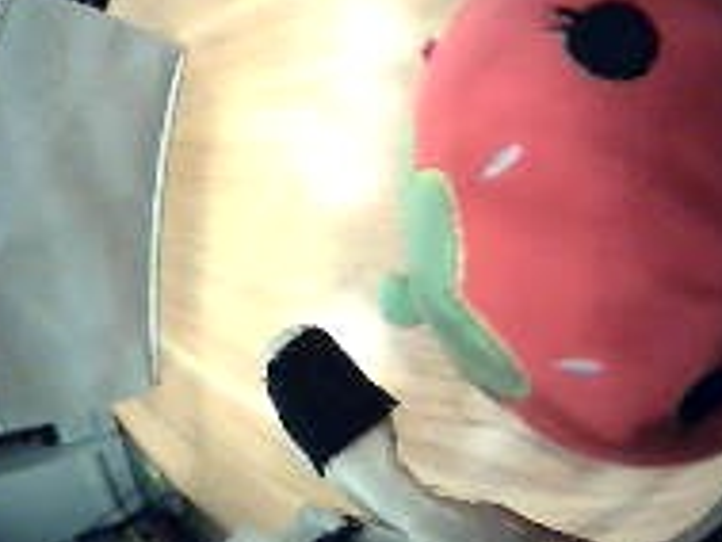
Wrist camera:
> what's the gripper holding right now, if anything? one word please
nothing
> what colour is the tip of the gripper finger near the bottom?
mostly black
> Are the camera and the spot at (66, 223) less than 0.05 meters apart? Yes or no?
no
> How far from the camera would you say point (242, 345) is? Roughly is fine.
roughly 0.17 meters
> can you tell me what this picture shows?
a blurry close-up of a red strawberry-like plush with green leaves on a light wooden table, with a black-tipped gripper finger near it and a grey object off to the left.
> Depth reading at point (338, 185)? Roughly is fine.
roughly 0.13 meters
